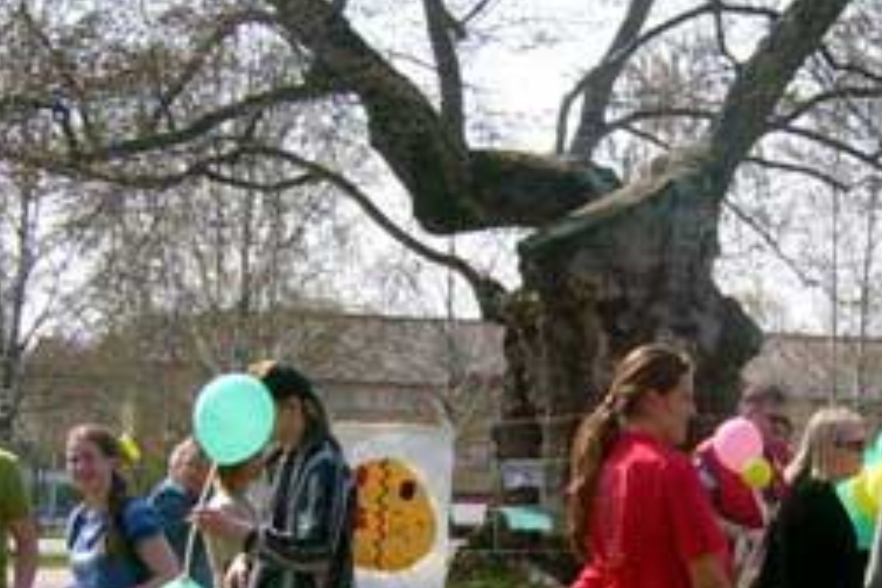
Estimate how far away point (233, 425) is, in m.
6.61
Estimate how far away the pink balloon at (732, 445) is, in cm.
912.5
